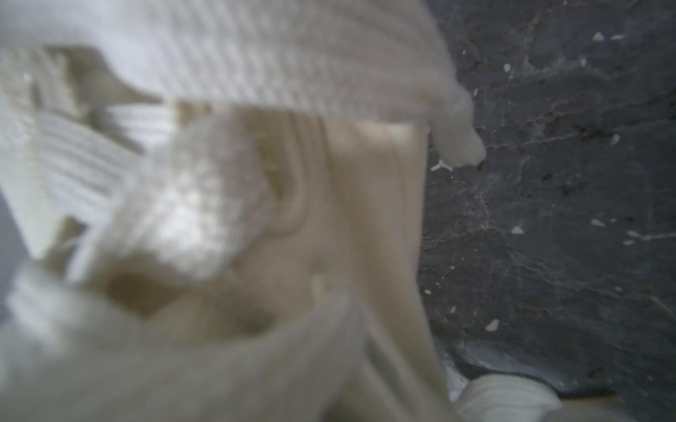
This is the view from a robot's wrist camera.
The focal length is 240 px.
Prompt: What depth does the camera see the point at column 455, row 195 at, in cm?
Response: 13.0 cm.

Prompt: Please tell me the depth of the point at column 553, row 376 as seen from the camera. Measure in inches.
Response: 4.1 in.

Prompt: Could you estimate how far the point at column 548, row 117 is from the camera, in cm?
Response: 11.1 cm.

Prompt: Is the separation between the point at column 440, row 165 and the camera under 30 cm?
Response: Yes.

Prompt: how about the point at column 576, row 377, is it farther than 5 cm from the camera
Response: Yes.

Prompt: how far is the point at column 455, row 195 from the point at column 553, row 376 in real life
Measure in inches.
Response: 3.4 in.

